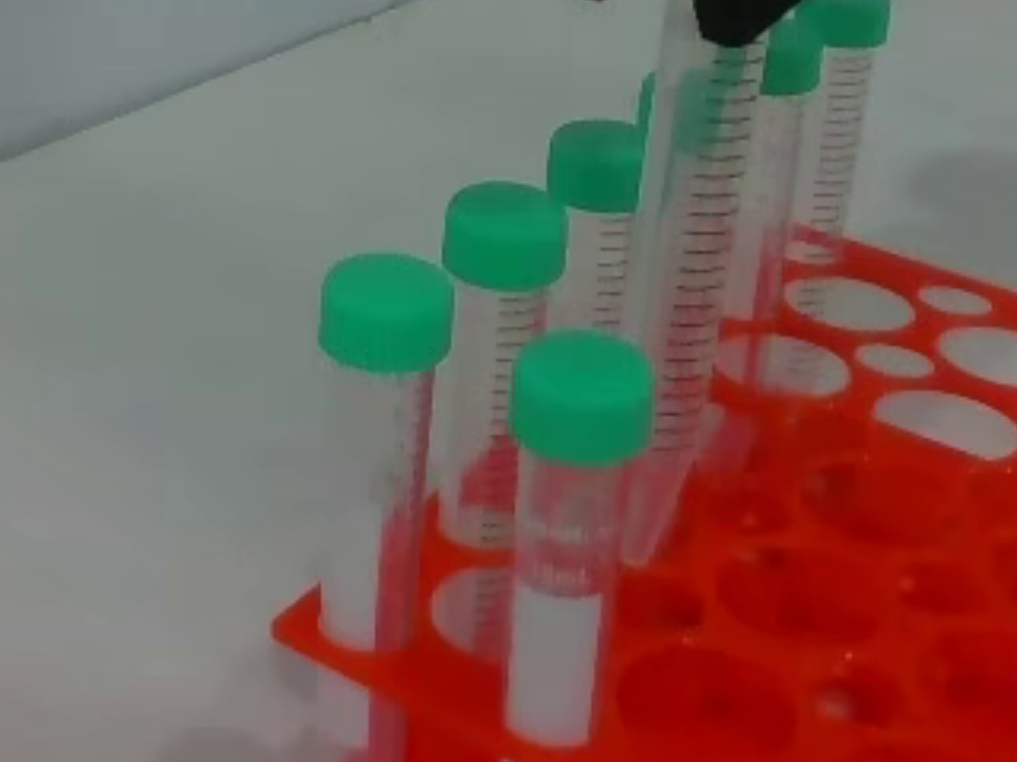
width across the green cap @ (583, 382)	2.0 cm.
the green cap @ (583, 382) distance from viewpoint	27.9 cm.
